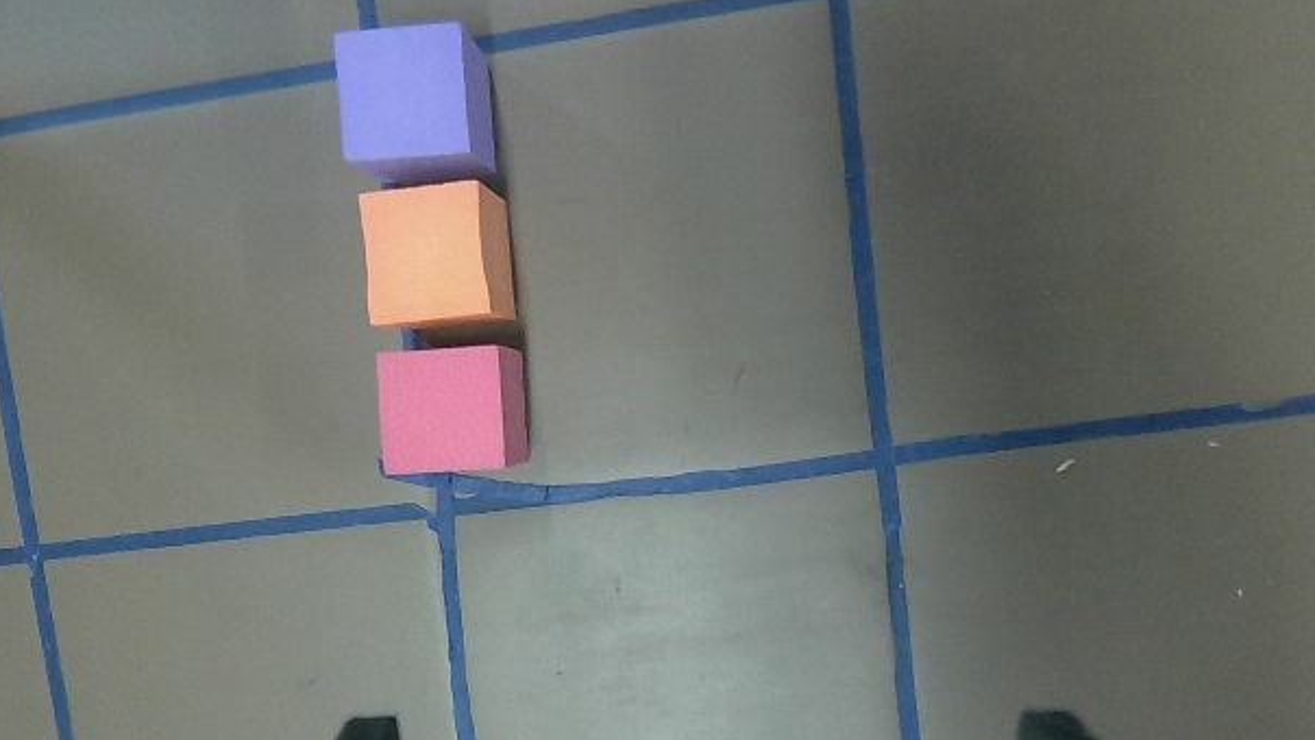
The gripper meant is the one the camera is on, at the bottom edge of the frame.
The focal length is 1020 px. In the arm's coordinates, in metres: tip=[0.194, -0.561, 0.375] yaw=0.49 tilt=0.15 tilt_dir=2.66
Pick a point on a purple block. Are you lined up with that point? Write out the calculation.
Purple block: pixel (412, 81)
Where the gripper would land: (735, 491)
Gap right in the image ≈ -0.145 m
Gap up in the image ≈ 0.194 m
Image right, in the arm's axes = (cos(yaw), sin(yaw)) = (cos(0.49), sin(0.49)) = (0.882, 0.471)
Image up, in the arm's axes = (-sin(yaw), cos(yaw)) = (-0.471, 0.882)
Move = gap right * image right + gap up * image up = -0.145 * (0.882, 0.471) + 0.194 * (-0.471, 0.882) = (-0.219, 0.103) m
Target = tip + move = (0.194, -0.561) + (-0.219, 0.103) = (-0.025, -0.458) m
Distance to move = sqrt((-0.219)^2 + 0.103^2) = 0.242 m
Lined up (within 0.02 m)? 0.242 >= 0.02, so no
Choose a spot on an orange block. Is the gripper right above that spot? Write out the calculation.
Orange block: pixel (436, 242)
Where the gripper would land: (735, 491)
Gap right in the image ≈ -0.137 m
Gap up in the image ≈ 0.123 m
Image right, in the arm's axes = (cos(yaw), sin(yaw)) = (cos(0.49), sin(0.49)) = (0.882, 0.471)
Image up, in the arm's axes = (-sin(yaw), cos(yaw)) = (-0.471, 0.882)
Move = gap right * image right + gap up * image up = -0.137 * (0.882, 0.471) + 0.123 * (-0.471, 0.882) = (-0.179, 0.044) m
Target = tip + move = (0.194, -0.561) + (-0.179, 0.044) = (0.015, -0.517) m
Distance to move = sqrt((-0.179)^2 + 0.044^2) = 0.184 m
Lined up (within 0.02 m)? 0.184 >= 0.02, so no
